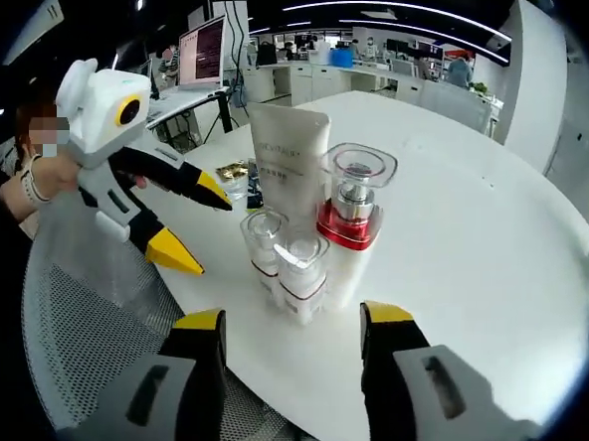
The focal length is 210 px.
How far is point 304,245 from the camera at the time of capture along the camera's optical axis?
0.409ft

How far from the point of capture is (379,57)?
329.1cm

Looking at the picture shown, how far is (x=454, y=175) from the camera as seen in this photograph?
37.4 cm

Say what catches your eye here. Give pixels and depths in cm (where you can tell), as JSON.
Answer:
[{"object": "tall tube", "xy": [288, 181], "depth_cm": 13.1}, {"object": "pump bottle", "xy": [355, 225], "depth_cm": 11.6}, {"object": "mesh chair", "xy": [87, 325]}, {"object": "white counter", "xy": [494, 275]}]

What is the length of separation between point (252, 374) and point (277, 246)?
14.2 centimetres

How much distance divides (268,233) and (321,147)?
0.062m

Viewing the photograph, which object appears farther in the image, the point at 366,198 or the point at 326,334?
the point at 326,334

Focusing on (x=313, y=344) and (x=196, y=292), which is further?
(x=196, y=292)

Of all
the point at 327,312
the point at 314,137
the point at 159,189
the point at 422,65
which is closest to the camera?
the point at 314,137

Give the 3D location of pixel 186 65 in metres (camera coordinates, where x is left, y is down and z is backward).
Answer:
(0.391, -0.560, -0.524)

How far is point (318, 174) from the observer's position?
0.117 m

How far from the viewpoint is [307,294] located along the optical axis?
0.454 feet

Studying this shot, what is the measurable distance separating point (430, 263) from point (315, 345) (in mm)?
180

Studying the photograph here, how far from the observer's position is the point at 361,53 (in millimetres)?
3432

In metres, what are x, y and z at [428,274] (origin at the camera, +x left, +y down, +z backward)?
(-0.171, 0.071, -0.222)

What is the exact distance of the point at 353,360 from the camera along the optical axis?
16.6 cm

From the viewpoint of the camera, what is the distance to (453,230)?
266 millimetres

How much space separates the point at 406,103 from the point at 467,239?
2.882 feet
